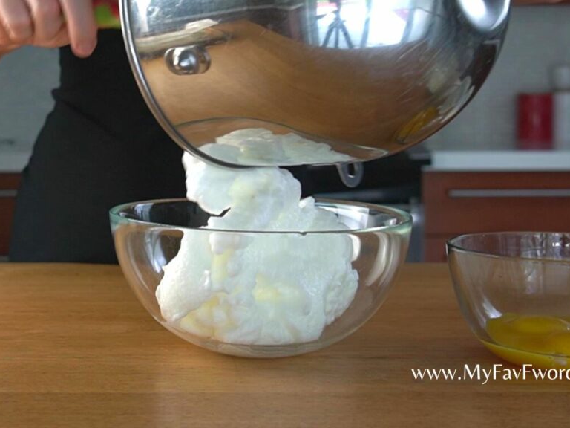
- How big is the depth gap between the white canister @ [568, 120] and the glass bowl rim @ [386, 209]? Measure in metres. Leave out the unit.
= 1.79
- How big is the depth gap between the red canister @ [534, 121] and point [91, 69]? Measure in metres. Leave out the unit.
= 1.27
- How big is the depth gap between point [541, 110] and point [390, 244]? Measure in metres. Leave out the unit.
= 1.92
